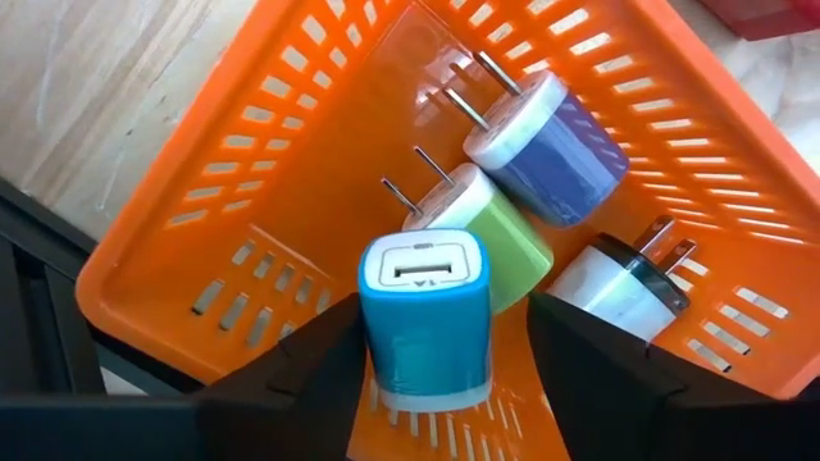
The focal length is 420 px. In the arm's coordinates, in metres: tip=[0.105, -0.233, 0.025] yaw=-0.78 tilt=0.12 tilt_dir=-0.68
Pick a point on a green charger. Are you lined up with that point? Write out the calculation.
Green charger: pixel (493, 231)
Spot straight below the gripper: (452, 306)
Error right in the picture ≈ 0.009 m
Error up in the picture ≈ 0.020 m
Picture right, in the arm's axes = (cos(yaw), sin(yaw)) = (cos(-0.78), sin(-0.78)) = (0.711, -0.703)
Picture up, in the arm's axes = (-sin(yaw), cos(yaw)) = (0.703, 0.711)
Move = error right × picture right + error up × picture up = 0.009 × (0.711, -0.703) + 0.020 × (0.703, 0.711) = (0.020, 0.008) m
New position = tip + move = (0.105, -0.233) + (0.020, 0.008) = (0.125, -0.225) m
Distance to move = √(0.020² + 0.008²) = 0.022 m
Lined up (within 0.02 m)? 0.022 ≥ 0.02, so no
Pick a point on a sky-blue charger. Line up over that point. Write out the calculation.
Sky-blue charger: pixel (426, 314)
Spot straight below the gripper: (452, 306)
Error right in the picture ≈ -0.011 m
Error up in the picture ≈ 0.013 m
Picture right, in the arm's axes = (cos(yaw), sin(yaw)) = (cos(-0.78), sin(-0.78)) = (0.711, -0.703)
Picture up, in the arm's axes = (-sin(yaw), cos(yaw)) = (0.703, 0.711)
Move = error right × picture right + error up × picture up = -0.011 × (0.711, -0.703) + 0.013 × (0.703, 0.711) = (0.001, 0.017) m
New position = tip + move = (0.105, -0.233) + (0.001, 0.017) = (0.106, -0.216) m
Distance to move = √(0.001² + 0.017²) = 0.017 m
Lined up already (within 0.02 m)? 0.017 < 0.02, so yes
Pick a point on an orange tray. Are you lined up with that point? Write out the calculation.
Orange tray: pixel (256, 167)
Spot straight below the gripper: (452, 306)
Error right in the picture ≈ -0.049 m
Error up in the picture ≈ 0.035 m
Picture right, in the arm's axes = (cos(yaw), sin(yaw)) = (cos(-0.78), sin(-0.78)) = (0.711, -0.703)
Picture up, in the arm's axes = (-sin(yaw), cos(yaw)) = (0.703, 0.711)
Move = error right × picture right + error up × picture up = -0.049 × (0.711, -0.703) + 0.035 × (0.703, 0.711) = (-0.010, 0.059) m
New position = tip + move = (0.105, -0.233) + (-0.010, 0.059) = (0.095, -0.174) m
Distance to move = √((-0.010)² + 0.059²) = 0.060 m
Lined up (within 0.02 m)? 0.060 ≥ 0.02, so no
